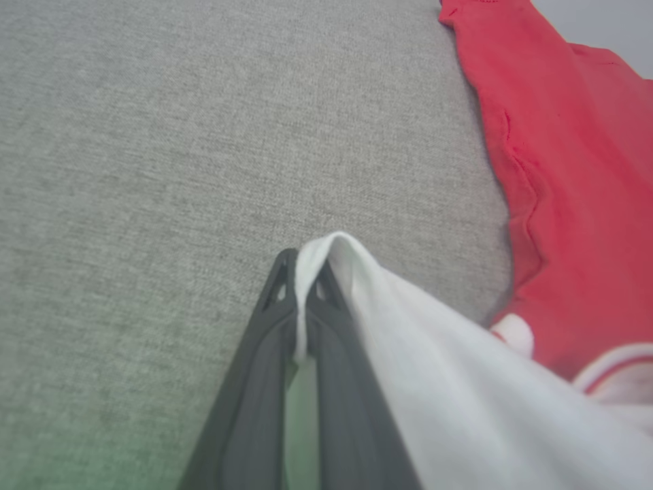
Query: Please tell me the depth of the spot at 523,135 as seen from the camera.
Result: around 153 mm
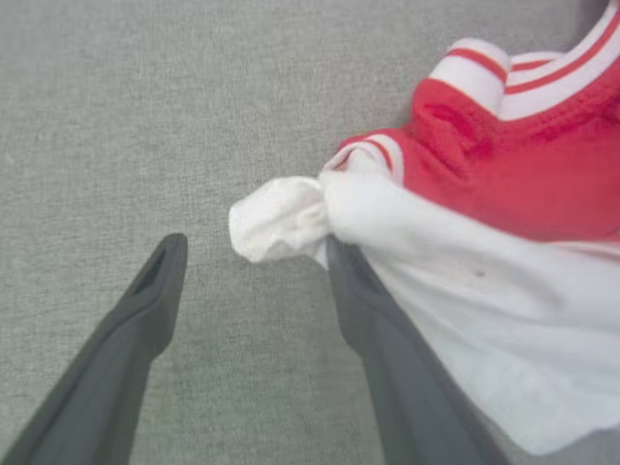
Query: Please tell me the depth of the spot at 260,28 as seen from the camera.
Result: around 186 mm
